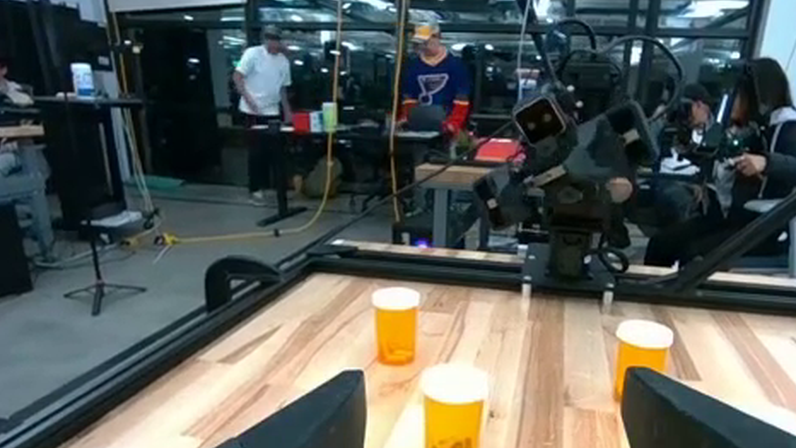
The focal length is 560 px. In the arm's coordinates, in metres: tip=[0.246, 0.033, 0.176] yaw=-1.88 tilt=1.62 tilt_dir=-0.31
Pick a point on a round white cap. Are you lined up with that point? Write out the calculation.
Round white cap: at (451, 383)
Going straight down, the gripper lands: below the picture
Gap right in the picture ≈ -0.004 m
Gap up in the picture ≈ 0.245 m
Picture right, in the arm's axes = (cos(yaw), sin(yaw)) = (cos(-1.88), sin(-1.88)) = (-0.304, -0.953)
Picture up, in the arm's axes = (-sin(yaw), cos(yaw)) = (0.953, -0.304)
Move = gap right × picture right + gap up × picture up = -0.004 × (-0.304, -0.953) + 0.245 × (0.953, -0.304) = (0.235, -0.071) m
Goal = tip + move = (0.246, 0.033) + (0.235, -0.071) = (0.481, -0.038) m
Distance to move = √(0.235² + (-0.071)²) = 0.245 m
Lined up (within 0.02 m)? 0.245 ≥ 0.02, so no
